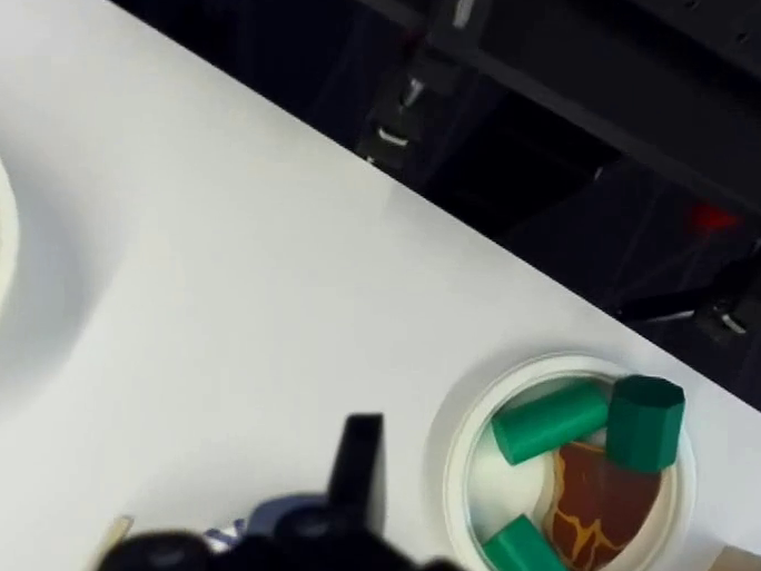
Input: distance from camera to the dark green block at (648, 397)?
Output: 44.3 centimeters
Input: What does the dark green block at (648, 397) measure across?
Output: 3.8 centimeters
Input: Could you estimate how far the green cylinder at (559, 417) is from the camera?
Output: 44.5 centimeters
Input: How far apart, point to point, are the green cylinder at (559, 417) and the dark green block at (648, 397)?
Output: 4.9 centimeters
